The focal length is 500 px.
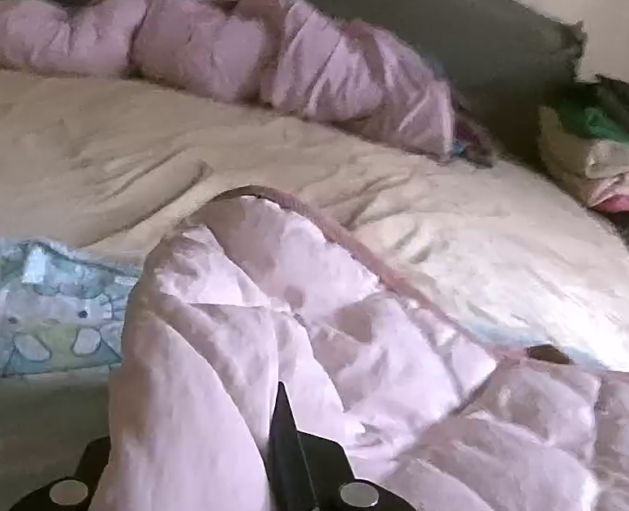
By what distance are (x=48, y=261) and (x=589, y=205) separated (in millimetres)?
1574

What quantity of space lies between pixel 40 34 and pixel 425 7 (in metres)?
1.319

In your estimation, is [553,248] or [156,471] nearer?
[156,471]

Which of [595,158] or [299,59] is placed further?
[595,158]

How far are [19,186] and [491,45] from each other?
1.733 metres

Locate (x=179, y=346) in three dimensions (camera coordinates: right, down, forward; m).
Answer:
(-0.028, 0.019, 0.102)

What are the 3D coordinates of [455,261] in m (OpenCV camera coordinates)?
(0.188, 0.006, 0.644)

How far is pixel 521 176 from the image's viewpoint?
1.461m

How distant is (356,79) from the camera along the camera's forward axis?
43.49 inches

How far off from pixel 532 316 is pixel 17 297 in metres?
0.560

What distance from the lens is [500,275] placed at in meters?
0.666

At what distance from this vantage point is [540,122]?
176.3 cm

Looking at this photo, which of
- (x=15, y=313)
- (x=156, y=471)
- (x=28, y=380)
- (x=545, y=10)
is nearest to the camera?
(x=156, y=471)

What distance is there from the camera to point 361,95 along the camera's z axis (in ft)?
3.660

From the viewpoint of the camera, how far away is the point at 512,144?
1.821 metres

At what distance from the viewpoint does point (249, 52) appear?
1088mm

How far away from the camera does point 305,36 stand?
1.068 metres

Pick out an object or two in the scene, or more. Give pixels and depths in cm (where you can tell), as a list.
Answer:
- bed (50, 152): 59.0 cm
- pink quilt (578, 452)
